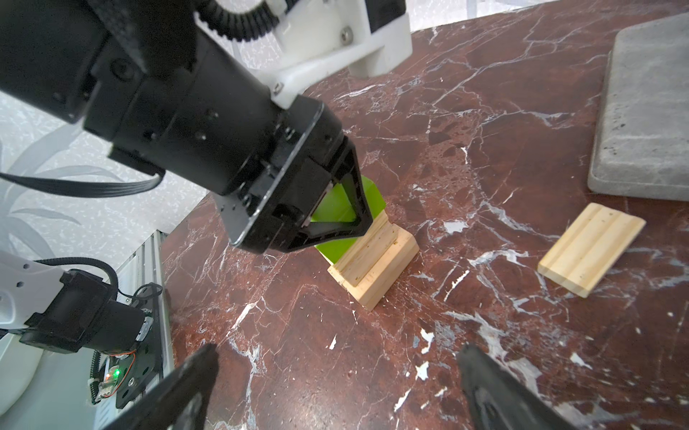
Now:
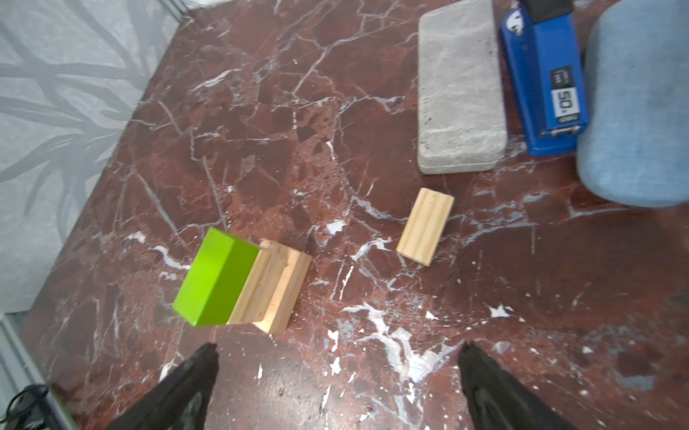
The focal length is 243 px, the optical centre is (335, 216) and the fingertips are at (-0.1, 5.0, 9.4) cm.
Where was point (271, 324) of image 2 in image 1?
[362, 294]
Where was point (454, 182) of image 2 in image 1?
[643, 210]
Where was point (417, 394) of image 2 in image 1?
out of view
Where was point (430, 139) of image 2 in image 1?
[621, 145]
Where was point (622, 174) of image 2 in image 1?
out of view
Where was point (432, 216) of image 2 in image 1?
[604, 237]
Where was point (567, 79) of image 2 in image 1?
out of view
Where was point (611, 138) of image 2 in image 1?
out of view
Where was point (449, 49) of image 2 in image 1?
[664, 57]
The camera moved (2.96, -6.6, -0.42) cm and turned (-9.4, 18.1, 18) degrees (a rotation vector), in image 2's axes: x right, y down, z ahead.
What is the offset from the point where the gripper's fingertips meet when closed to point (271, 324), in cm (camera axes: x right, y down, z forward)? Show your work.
Match in image 1: (362, 294)
Lens distortion: small
Without the rotation = (362, 294) rotated by (9.4, -18.1, -18) degrees = (302, 253)
Disparity in y = 253 − 324 = -71 px
Pixels from centre = 253 − 216 = 37 px
Depth = (focal length × move down − pixels from centre × move ahead) ÷ disparity = (243 × (-6.6) − 37 × (-0.42)) ÷ (-71) = (-1603.8 − (-15.54)) ÷ (-71) = -1588.26 ÷ (-71) = 22.4 cm
Right of the camera ≈ -5.9 cm
Down from the camera ≈ 9.3 cm
Offset = (right, down, depth) − fingertips = (-5.9, 9.3, 22.4) − (-0.1, 5.0, 9.4) = (-5.8, 4.3, 13.0) cm
Between the fingers? no
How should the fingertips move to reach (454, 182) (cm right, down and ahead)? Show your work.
Match in image 1: (643, 210)
Lens distortion: small
Without the rotation = (643, 210) rotated by (9.4, -18.1, -18) degrees = (488, 112)
Disparity in y = 112 − 182 = -70 px
Pixels from centre = 112 − 216 = -104 px
Depth = (focal length × move down − pixels from centre × move ahead) ÷ disparity = (243 × (-6.6) − (-104) × (-0.42)) ÷ (-70) = (-1603.8 − 43.68) ÷ (-70) = -1647.48 ÷ (-70) = 23.5 cm
Right of the camera ≈ 11.5 cm
Down from the camera ≈ -3.0 cm
Offset = (right, down, depth) − fingertips = (11.5, -3.0, 23.5) − (-0.1, 5.0, 9.4) = (11.6, -8.0, 14.1) cm
Between the fingers? no
